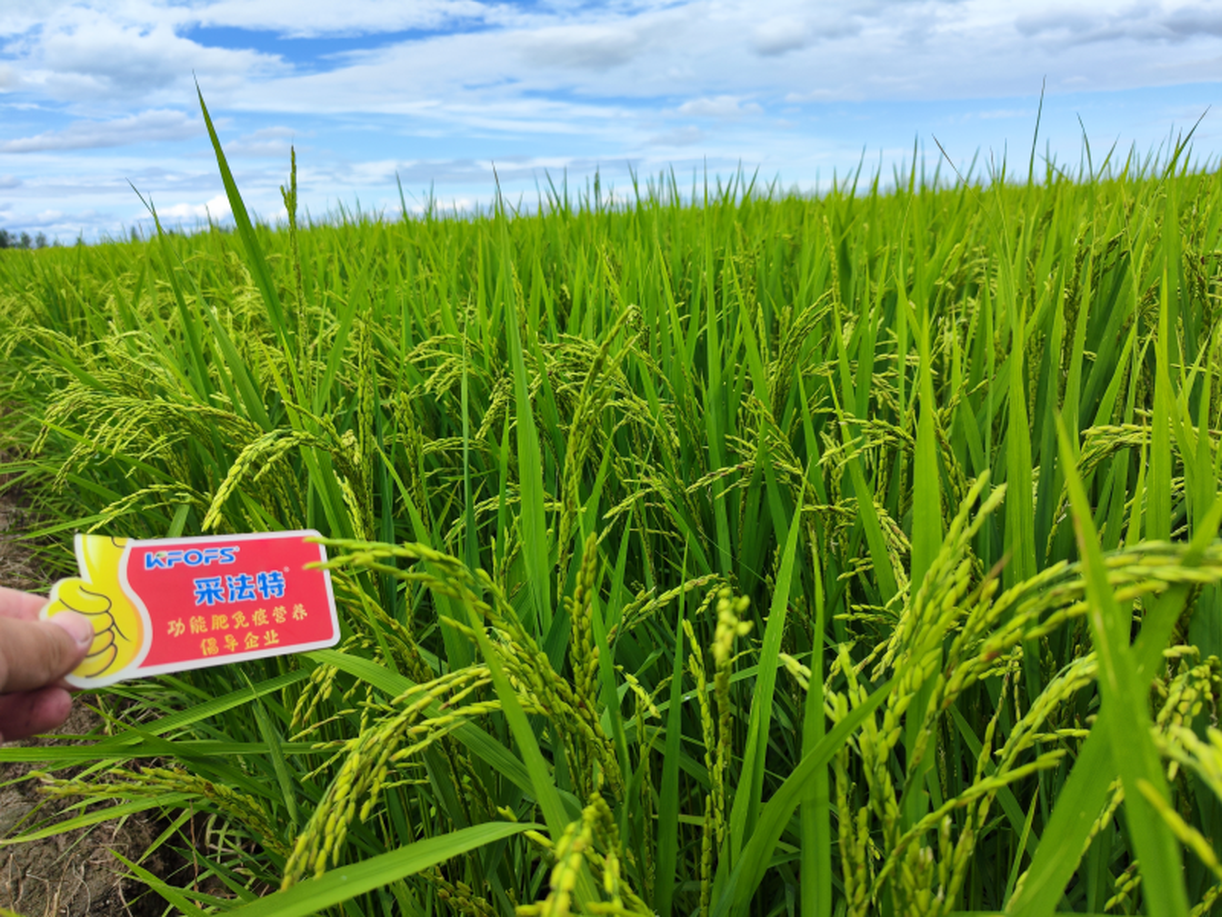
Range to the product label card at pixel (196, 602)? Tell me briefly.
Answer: The distance from the camera to the product label card at pixel (196, 602) is 27.7 centimeters.
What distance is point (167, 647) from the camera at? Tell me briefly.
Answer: From where the picture was taken, point (167, 647) is about 27.3 centimeters away.
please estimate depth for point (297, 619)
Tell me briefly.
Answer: Seen from the camera, point (297, 619) lies at a depth of 28.6 centimeters.
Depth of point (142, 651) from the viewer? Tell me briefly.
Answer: Point (142, 651) lies at roughly 27.4 centimeters from the camera.
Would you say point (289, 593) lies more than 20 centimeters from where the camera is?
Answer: yes
